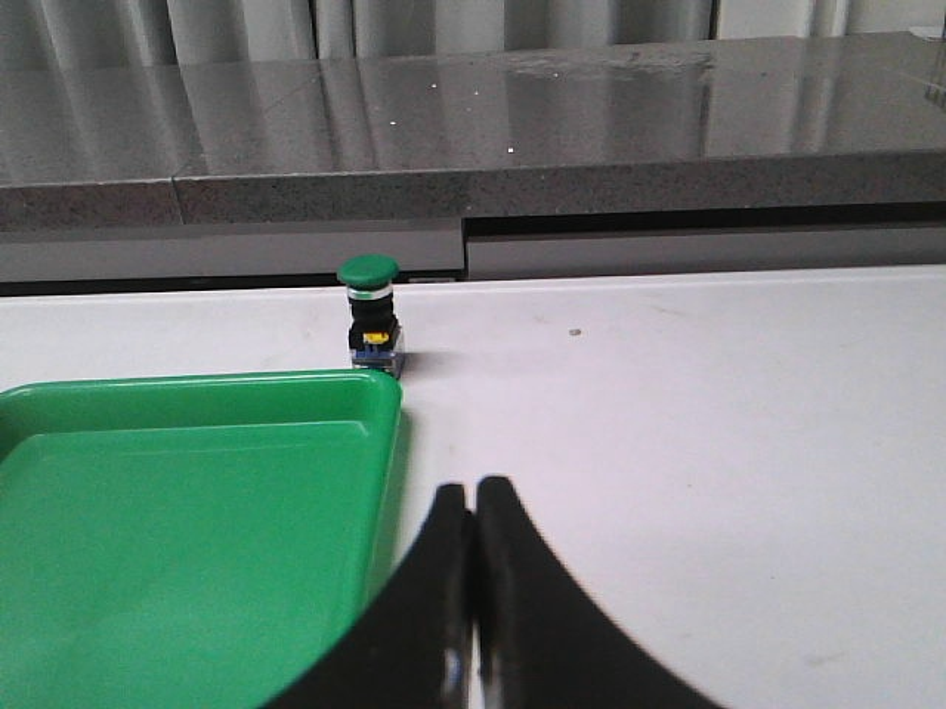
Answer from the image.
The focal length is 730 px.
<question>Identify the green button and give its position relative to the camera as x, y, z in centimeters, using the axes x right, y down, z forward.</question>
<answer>(-6.0, -4.0, 44.9)</answer>
